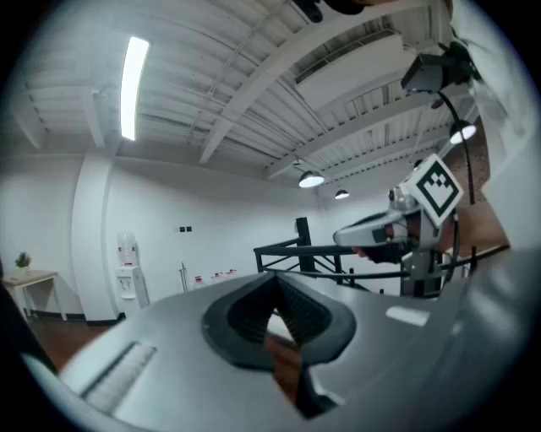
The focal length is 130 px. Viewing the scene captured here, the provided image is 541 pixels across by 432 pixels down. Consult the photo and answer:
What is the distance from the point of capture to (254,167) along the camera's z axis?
126.63 inches

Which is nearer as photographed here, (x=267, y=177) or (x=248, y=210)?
(x=248, y=210)

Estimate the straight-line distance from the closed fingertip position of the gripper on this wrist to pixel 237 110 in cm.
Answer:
180.0

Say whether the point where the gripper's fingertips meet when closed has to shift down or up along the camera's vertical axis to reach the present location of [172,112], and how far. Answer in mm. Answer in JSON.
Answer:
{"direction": "up", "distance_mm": 1471}

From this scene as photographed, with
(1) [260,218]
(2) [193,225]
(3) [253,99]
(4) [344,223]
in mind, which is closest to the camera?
(3) [253,99]

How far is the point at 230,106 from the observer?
4.192 ft

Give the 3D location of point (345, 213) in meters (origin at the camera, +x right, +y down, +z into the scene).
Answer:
(3.378, 0.002, 5.215)

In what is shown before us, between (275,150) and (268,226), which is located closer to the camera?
(275,150)

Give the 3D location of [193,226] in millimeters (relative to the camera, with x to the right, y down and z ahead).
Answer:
(-1314, 221, 2006)

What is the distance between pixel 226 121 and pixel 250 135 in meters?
0.763

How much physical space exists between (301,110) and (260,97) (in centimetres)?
69.3

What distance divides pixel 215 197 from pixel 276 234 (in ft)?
6.074

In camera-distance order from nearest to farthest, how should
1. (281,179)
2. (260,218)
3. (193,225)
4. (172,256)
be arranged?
(172,256)
(193,225)
(260,218)
(281,179)

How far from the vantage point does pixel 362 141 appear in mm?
2511

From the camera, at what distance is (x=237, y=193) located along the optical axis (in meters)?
2.774

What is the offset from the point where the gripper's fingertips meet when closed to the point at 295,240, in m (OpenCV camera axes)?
(0.377, 0.344, 1.765)

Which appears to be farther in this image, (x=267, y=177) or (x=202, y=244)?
(x=267, y=177)

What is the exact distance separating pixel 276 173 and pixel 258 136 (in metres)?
1.200

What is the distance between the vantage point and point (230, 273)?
214.1cm

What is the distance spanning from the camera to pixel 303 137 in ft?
7.579

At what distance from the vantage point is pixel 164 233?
5.383 feet

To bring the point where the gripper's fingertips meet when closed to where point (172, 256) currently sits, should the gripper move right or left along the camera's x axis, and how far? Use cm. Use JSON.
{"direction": "left", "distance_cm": 153.5}

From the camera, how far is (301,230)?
208.8 cm

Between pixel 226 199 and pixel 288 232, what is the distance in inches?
84.31

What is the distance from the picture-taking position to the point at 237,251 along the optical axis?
2.490 m

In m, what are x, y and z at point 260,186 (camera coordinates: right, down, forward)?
(-0.243, -0.718, 3.316)

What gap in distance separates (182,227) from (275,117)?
93.11 inches
